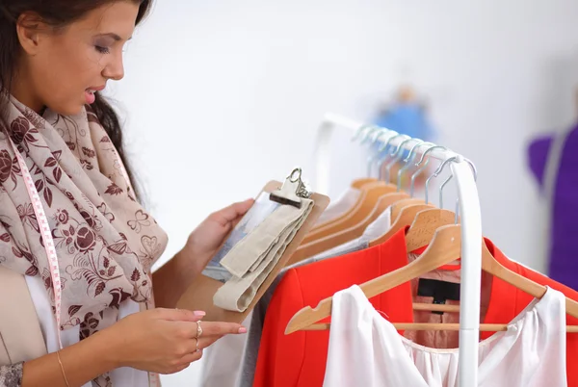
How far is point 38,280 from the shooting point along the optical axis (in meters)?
1.09

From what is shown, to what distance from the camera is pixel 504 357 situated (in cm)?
106

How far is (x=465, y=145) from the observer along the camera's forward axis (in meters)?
3.43

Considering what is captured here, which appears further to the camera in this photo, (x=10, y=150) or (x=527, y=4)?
(x=527, y=4)

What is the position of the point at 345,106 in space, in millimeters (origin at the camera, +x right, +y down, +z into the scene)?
(277, -428, 3297)

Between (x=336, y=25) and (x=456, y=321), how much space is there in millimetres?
2287

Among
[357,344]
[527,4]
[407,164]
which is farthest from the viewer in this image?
[527,4]

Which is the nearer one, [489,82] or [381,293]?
[381,293]

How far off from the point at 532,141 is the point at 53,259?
9.45ft

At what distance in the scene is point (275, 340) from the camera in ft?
3.74

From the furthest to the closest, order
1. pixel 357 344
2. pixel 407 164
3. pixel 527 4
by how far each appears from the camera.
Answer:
pixel 527 4
pixel 407 164
pixel 357 344

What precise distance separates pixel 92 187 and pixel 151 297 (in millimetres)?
250

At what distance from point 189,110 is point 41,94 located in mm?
1971

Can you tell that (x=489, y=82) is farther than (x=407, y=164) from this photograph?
Yes

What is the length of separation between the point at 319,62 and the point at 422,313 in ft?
7.20

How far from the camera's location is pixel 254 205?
1.29 m

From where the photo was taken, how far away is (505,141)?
346 cm

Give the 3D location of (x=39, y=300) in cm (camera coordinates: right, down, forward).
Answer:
(-41, 18, 110)

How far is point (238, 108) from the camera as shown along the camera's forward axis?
314 centimetres

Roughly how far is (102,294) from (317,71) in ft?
7.44

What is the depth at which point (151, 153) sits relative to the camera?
2994 millimetres

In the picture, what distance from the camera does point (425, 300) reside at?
118 centimetres

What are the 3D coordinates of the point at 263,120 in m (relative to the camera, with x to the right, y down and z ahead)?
(-0.12, -0.35, 3.19)
